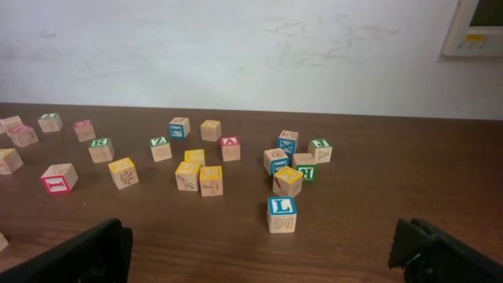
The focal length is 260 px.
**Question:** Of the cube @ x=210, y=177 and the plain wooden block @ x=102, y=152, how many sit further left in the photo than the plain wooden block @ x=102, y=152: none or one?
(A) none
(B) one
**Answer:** A

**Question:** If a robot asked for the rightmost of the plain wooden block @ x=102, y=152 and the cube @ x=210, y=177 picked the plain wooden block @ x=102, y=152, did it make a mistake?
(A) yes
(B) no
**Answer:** A

